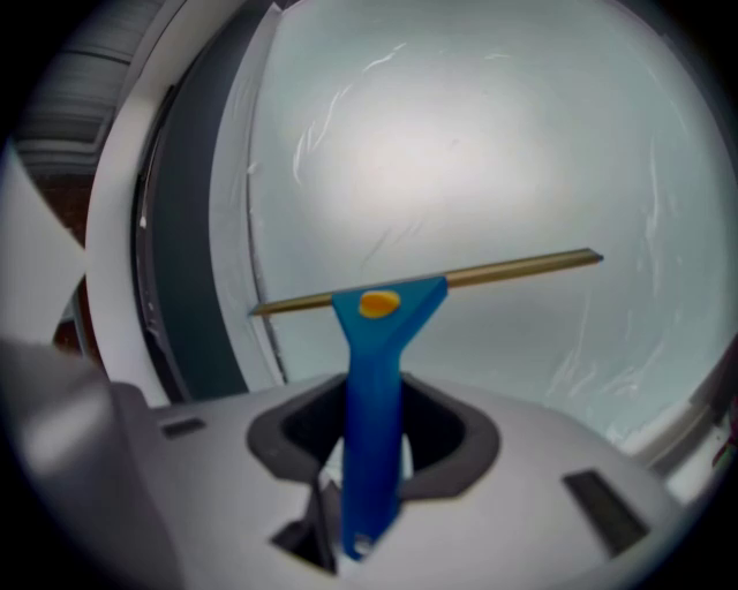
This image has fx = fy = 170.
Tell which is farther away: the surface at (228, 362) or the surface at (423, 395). The surface at (228, 362).
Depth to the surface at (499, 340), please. About 12.5 cm.
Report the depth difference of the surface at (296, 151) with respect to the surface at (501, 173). About 5.2 cm.
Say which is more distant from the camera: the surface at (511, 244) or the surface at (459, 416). The surface at (511, 244).
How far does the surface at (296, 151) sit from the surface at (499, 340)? About 27.8 cm.
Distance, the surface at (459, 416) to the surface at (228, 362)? About 23.2 cm.
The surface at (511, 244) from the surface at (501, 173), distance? About 5.8 cm.
